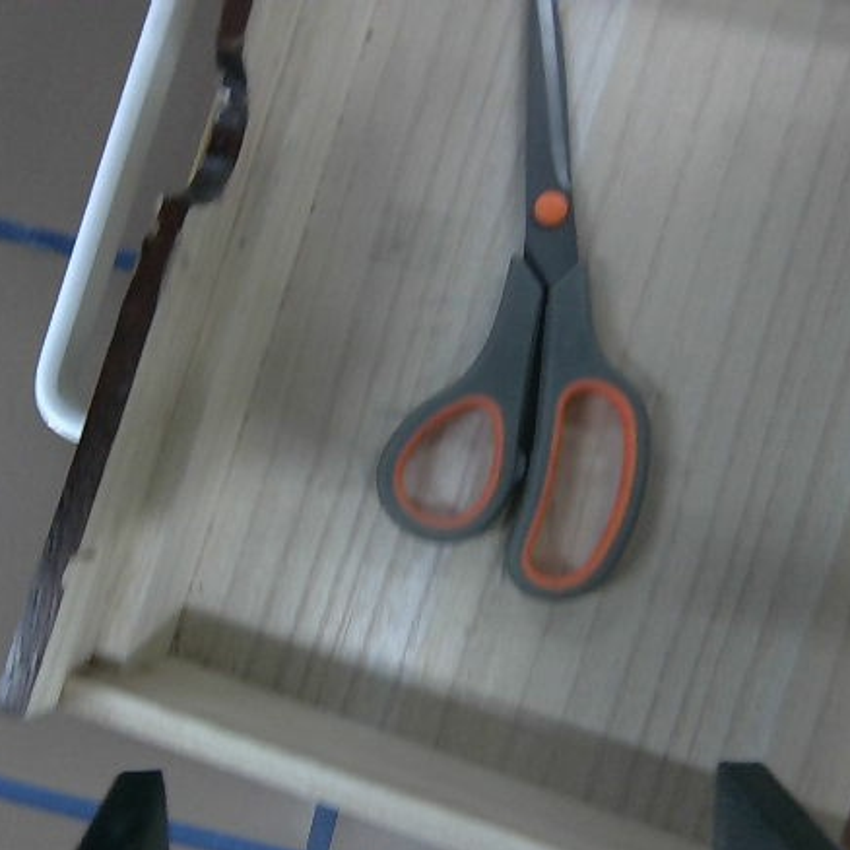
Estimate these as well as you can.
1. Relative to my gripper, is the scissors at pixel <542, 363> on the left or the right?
Right
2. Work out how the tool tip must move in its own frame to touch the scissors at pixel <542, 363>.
Right by 46 mm / up by 77 mm / forward by 140 mm
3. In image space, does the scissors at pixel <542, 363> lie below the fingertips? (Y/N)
N
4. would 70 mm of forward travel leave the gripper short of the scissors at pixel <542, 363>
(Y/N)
Y
